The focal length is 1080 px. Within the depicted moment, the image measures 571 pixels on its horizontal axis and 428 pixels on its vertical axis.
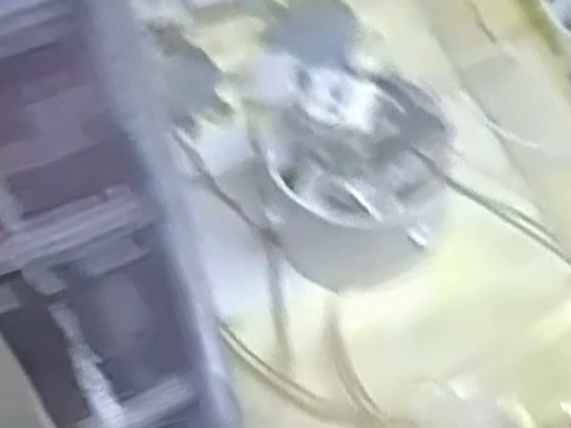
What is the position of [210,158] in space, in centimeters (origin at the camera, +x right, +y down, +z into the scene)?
(-2.1, -1.6, 31.4)

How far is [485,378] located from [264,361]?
2.25 inches

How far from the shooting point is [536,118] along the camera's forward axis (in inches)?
12.08

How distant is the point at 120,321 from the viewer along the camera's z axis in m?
0.190

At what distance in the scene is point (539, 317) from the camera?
0.283 metres

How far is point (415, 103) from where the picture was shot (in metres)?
0.273

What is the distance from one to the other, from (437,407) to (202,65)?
126mm

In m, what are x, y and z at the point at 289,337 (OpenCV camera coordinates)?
(0.001, 0.033, 0.286)

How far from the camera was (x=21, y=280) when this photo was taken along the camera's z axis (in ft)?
0.546

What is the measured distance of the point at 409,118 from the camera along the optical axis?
0.269 meters

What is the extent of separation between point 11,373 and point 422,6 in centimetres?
19.8

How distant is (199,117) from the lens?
32.0 cm

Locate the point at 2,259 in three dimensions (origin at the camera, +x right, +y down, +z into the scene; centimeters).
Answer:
(-4.1, 0.7, 16.0)

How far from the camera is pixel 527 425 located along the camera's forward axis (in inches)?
10.62

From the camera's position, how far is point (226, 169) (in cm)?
31.2

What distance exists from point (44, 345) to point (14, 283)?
0.020 meters
